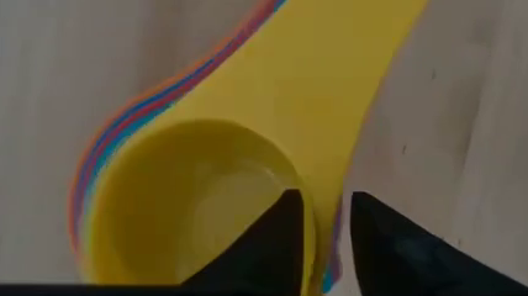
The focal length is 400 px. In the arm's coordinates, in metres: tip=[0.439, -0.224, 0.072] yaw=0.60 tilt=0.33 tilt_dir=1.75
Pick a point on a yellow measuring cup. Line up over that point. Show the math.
Yellow measuring cup: pixel (253, 138)
Where the gripper would land: (333, 214)
Error right in the picture: about -0.021 m
Error up in the picture: about 0.021 m
Picture right, in the arm's axes = (cos(yaw), sin(yaw)) = (cos(0.60), sin(0.60)) = (0.825, 0.565)
Picture up, in the arm's axes = (-sin(yaw), cos(yaw)) = (-0.565, 0.825)
Move = error right * picture right + error up * picture up = -0.021 * (0.825, 0.565) + 0.021 * (-0.565, 0.825) = (-0.029, 0.005) m
Target = tip + move = (0.439, -0.224) + (-0.029, 0.005) = (0.410, -0.219) m
Length of the move = sqrt((-0.029)^2 + 0.005^2) = 0.029 m
Lined up before the move (within 0.02 m)? 0.029 >= 0.02, so no
